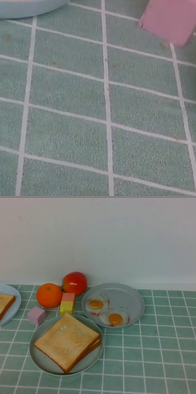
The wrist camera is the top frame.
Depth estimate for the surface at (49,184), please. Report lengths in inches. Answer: It's about 11.9 in away.
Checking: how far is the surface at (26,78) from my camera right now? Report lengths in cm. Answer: About 36.1 cm.
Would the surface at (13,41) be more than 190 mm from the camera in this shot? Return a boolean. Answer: True
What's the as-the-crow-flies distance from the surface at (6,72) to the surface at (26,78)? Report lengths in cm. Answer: They're about 1.2 cm apart.
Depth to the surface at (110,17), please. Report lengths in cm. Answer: Approximately 44.2 cm.
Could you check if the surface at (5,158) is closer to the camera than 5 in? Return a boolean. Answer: False
